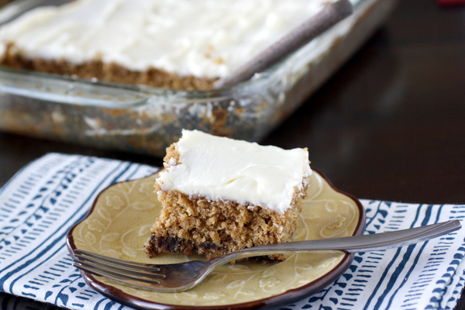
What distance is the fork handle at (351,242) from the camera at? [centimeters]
39.7 cm
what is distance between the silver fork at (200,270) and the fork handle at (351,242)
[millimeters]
73 mm
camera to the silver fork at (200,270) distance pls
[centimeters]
40.8 cm
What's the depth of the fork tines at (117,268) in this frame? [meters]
0.405 m
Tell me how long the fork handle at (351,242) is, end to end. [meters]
0.114 m
